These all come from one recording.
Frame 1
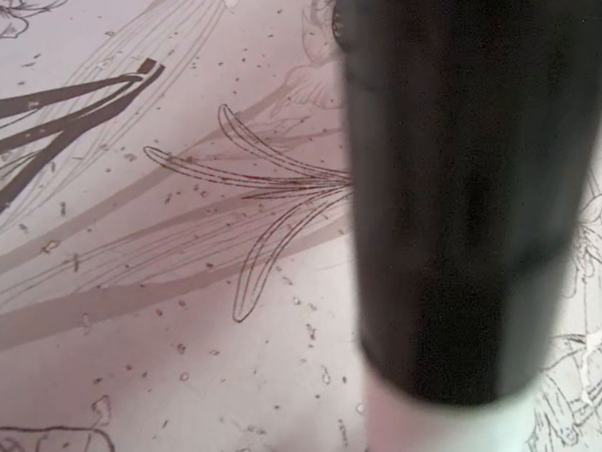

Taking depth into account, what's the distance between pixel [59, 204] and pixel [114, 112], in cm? Around 3.9 cm, point to point.
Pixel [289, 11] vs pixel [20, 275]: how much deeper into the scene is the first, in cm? My estimate is 7.4 cm.
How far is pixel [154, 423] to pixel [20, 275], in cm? Roughly 5.8 cm.
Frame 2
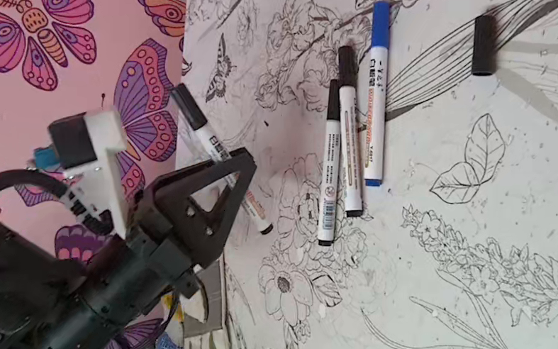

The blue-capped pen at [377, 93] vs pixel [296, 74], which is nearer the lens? Looks like the blue-capped pen at [377, 93].
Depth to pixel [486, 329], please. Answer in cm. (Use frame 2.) Maybe 29.2 cm.
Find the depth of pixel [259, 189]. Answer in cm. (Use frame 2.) It's roughly 53.7 cm from the lens.
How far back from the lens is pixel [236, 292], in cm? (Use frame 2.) 57.6 cm, roughly.
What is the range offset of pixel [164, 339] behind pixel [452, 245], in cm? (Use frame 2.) Looks like 42.6 cm.
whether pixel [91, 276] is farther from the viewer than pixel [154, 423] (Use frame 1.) Yes.
